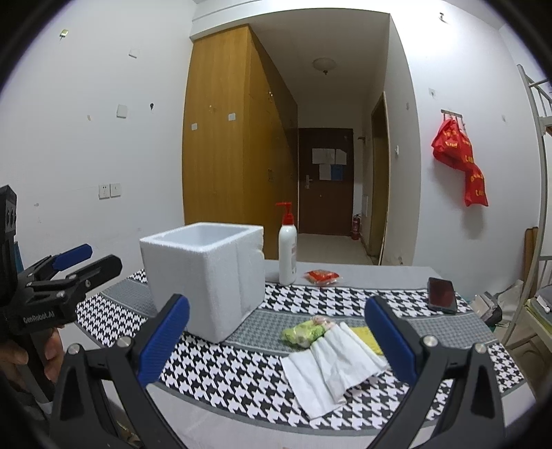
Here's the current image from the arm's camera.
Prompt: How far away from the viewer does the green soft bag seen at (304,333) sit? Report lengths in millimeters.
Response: about 294 mm

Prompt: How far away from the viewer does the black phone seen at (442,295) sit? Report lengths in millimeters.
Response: about 371 mm

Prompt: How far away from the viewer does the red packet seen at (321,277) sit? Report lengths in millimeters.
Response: about 504 mm

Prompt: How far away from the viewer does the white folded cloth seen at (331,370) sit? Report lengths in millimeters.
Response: about 233 mm

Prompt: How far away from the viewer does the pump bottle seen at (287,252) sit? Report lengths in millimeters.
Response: about 492 mm

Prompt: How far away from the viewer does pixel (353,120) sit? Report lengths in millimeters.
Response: about 3352 mm

